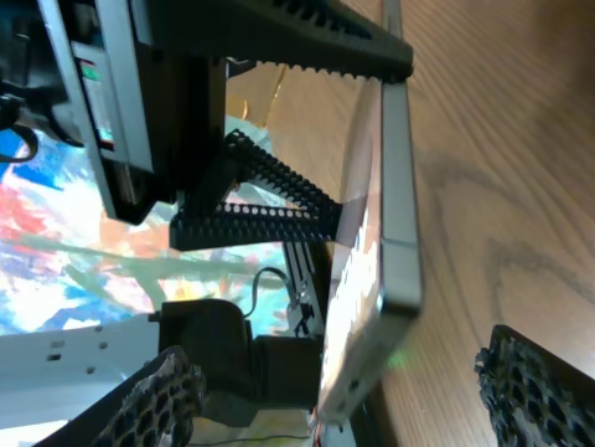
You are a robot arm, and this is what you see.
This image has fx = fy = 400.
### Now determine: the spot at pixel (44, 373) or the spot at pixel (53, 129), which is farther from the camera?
Farther: the spot at pixel (44, 373)

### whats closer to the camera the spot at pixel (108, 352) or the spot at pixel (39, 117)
Pretty sure it's the spot at pixel (39, 117).

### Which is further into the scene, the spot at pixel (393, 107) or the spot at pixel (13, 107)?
the spot at pixel (13, 107)

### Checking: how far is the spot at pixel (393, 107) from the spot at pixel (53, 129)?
I get 115 mm.

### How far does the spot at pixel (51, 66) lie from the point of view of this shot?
Maybe 128 mm.

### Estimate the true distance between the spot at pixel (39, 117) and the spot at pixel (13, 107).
About 8 mm, straight-line.

